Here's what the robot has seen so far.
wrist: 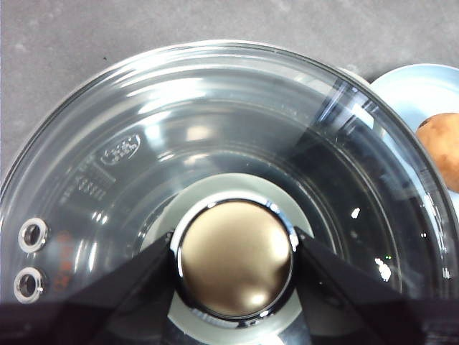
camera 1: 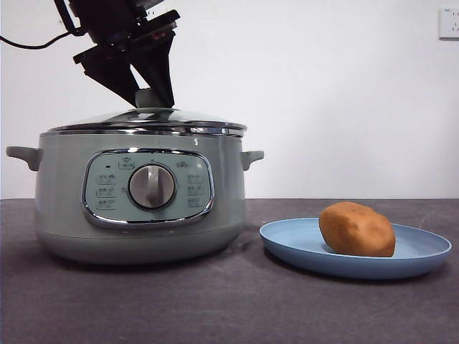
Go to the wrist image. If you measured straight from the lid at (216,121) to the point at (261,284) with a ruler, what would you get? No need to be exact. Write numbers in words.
nine centimetres
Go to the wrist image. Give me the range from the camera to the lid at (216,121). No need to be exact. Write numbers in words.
sixteen centimetres
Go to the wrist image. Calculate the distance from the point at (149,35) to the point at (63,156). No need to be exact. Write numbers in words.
twenty-six centimetres
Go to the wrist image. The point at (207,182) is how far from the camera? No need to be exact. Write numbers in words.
twelve centimetres
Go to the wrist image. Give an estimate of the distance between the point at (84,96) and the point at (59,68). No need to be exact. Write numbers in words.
twenty-five centimetres
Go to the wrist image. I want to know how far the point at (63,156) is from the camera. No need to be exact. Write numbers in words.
fifteen centimetres
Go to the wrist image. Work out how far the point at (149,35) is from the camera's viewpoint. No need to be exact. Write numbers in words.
thirty-six centimetres
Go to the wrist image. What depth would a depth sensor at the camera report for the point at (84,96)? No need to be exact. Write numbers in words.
fifteen centimetres
